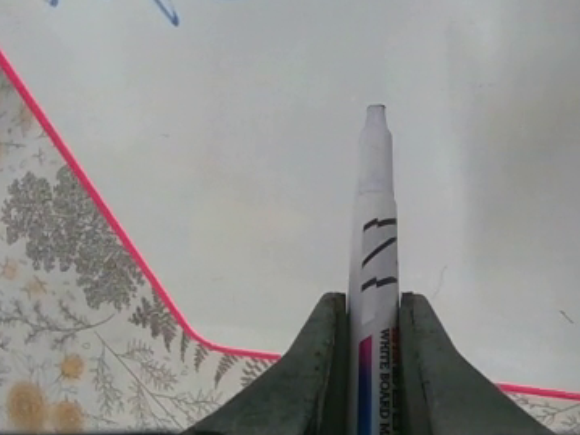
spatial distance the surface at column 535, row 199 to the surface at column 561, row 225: 17 millimetres.
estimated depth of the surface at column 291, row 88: 265 millimetres.
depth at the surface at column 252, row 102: 279 millimetres.
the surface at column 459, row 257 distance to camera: 298 millimetres.
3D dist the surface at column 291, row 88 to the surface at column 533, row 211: 104 millimetres.
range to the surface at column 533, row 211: 262 millimetres.
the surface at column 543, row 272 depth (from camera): 286 millimetres.
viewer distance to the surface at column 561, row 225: 262 millimetres.
